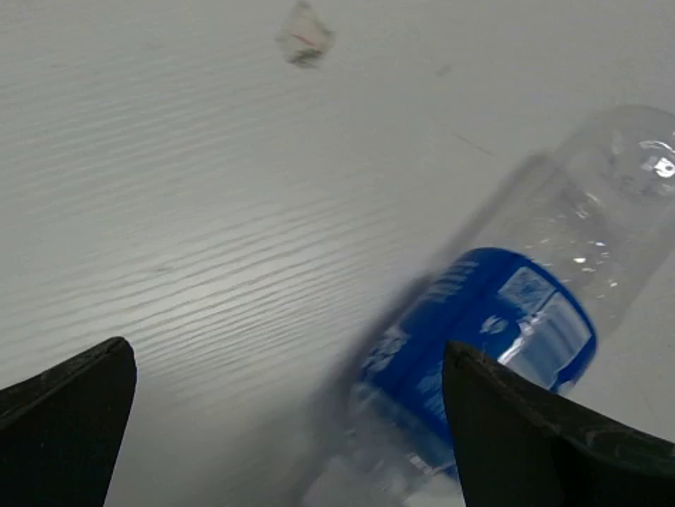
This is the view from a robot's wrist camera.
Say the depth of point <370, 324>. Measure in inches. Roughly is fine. 9 in
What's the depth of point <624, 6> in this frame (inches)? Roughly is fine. 13 in
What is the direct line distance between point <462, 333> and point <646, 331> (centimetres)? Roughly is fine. 15 cm
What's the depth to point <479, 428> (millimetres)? 116 mm
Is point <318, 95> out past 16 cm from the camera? Yes
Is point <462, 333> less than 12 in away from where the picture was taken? Yes
